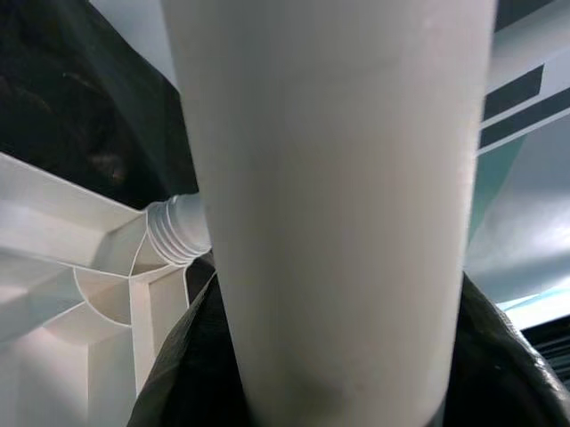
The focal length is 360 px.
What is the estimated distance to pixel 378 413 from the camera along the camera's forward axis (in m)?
0.055

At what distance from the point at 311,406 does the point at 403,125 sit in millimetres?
43

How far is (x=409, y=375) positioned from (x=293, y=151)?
3.7cm

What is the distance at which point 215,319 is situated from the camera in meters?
0.066

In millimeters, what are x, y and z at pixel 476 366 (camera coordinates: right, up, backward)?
(31, -25, -60)

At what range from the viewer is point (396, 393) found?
2.12 inches

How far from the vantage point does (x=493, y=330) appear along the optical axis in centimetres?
6.2

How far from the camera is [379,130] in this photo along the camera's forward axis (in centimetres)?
4.4

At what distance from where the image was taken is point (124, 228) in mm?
293

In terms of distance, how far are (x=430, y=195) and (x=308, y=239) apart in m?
0.017

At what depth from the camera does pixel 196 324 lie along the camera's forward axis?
0.214ft

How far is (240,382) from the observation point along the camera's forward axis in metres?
0.061

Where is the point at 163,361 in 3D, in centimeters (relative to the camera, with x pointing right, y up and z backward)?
(-2.1, -2.5, -6.2)

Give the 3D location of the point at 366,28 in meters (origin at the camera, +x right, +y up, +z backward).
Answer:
(0.009, 0.021, -0.041)

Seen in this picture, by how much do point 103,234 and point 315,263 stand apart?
0.925 ft

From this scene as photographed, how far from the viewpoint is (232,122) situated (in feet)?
0.156
